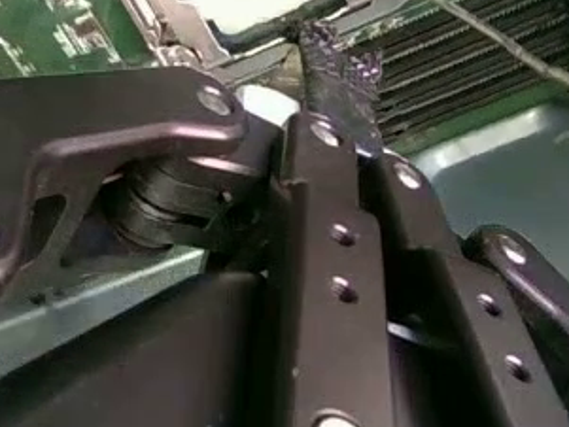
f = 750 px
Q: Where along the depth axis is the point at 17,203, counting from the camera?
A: 7.5cm
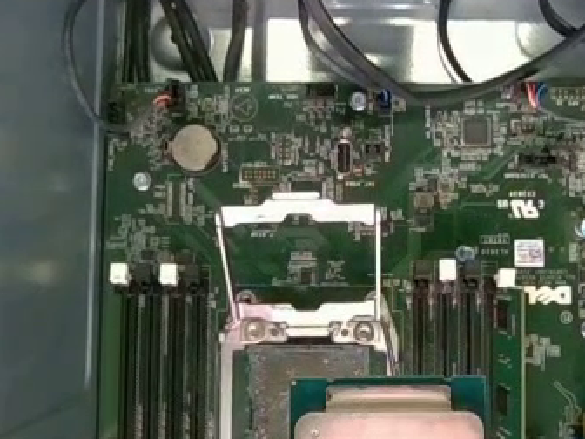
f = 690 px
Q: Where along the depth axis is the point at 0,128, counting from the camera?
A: 22.6cm
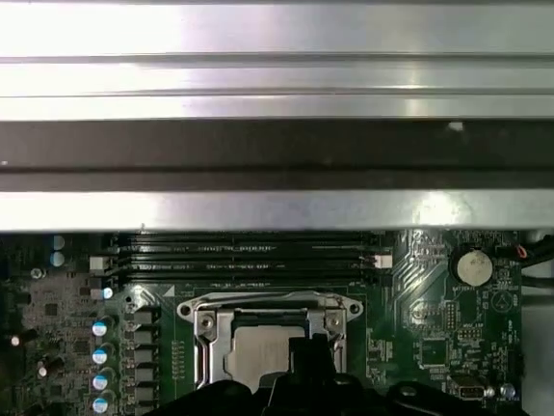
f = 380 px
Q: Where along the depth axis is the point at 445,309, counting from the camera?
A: 21.3cm
